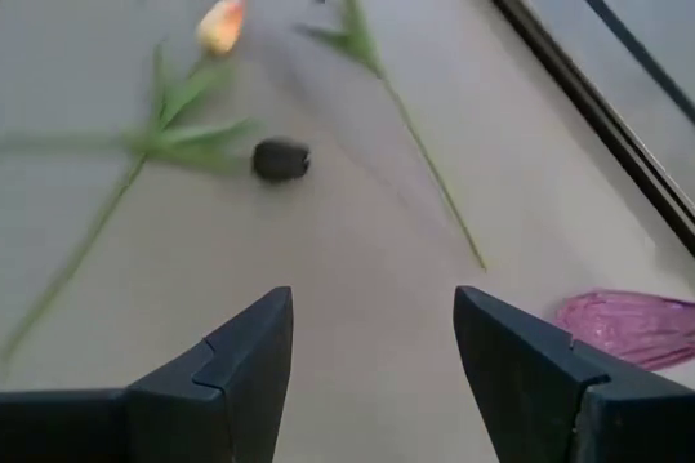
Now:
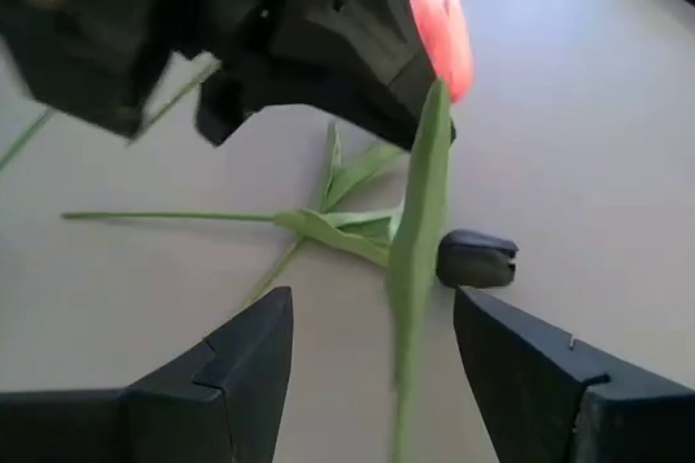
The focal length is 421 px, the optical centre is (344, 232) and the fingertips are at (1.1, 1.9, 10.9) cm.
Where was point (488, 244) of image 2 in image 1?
[289, 148]
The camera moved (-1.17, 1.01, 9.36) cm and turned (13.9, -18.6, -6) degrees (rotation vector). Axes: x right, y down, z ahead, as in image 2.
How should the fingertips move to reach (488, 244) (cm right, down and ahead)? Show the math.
Same point in image 1: (289, 148)
Lens distortion: small
Without the rotation = (289, 148) rotated by (-13.9, 18.6, 6) degrees = (431, 254)
Disparity in x = 431 - 488 = -57 px
Pixels from centre = 431 - 344 = 87 px
Depth = (focal length * move right - pixels from centre * move ahead) / disparity = (421 * (-1.17) - 87 * 9.36) / (-57) = (-492.57 - 814.32) / (-57) = -1306.89 / (-57) = 22.9 cm
Right of the camera = (x - centre x) * depth / focal length = (488 - 344) * 22.9 / 421 = 7.8 cm
Down from the camera = (y - centre y) * depth / focal length = (244 - 232) * 22.9 / 421 = 0.7 cm
Offset = (right, down, depth) - fingertips = (7.8, 0.7, 22.9) - (1.1, 1.9, 10.9) = (6.7, -1.2, 12.0) cm
Is that point where the fingertips would close? no
